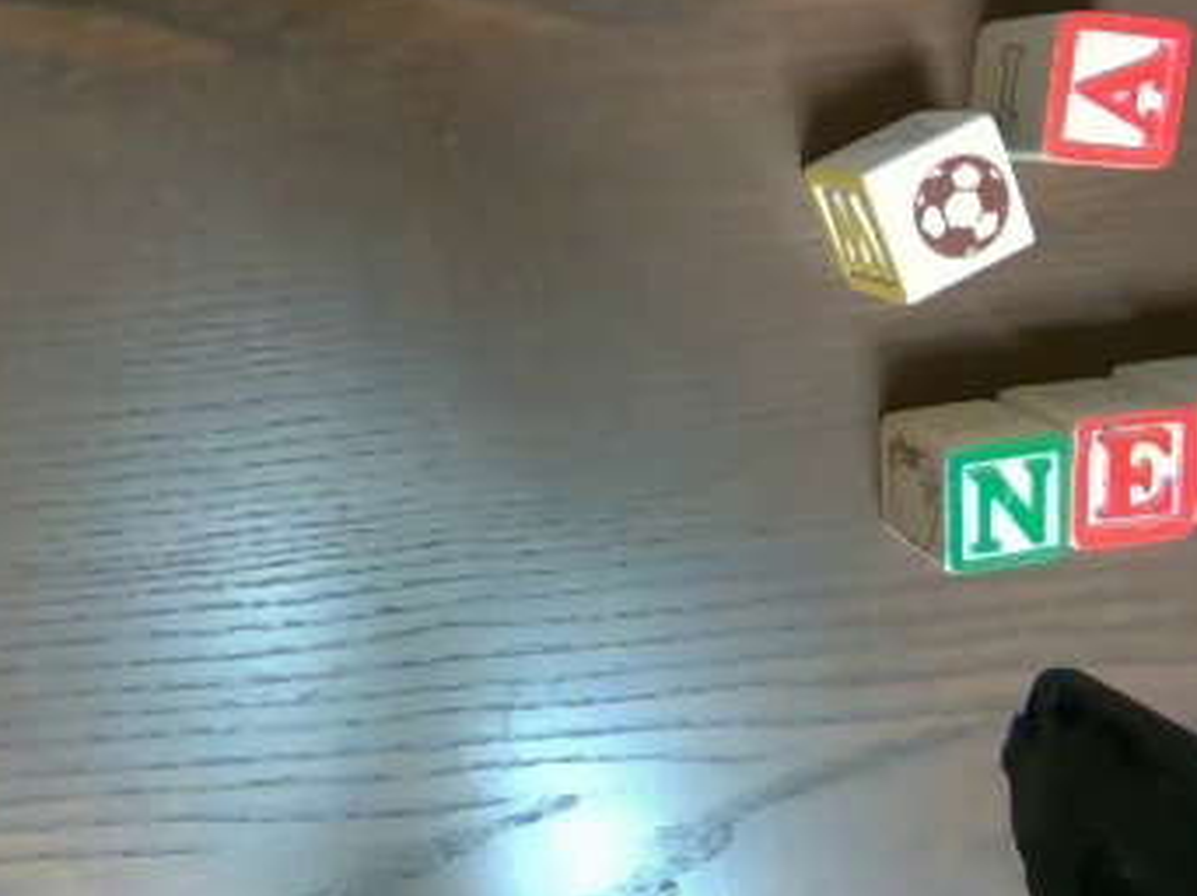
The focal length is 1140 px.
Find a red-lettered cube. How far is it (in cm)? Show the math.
Pixel: (1076, 71)
Opposite edges: (1072, 164), (1087, 11)
Apparent size = sqrt((1087 - 1072)^2 + (164 - 11)^2) = 154 px
Actual size ≈ 3.1 cm
Depth = focal length * actual size / apparent size = 1140 * 3.1 / 154 = 22.9 cm
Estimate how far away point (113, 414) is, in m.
0.248
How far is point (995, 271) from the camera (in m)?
0.268
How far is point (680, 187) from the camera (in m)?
0.255
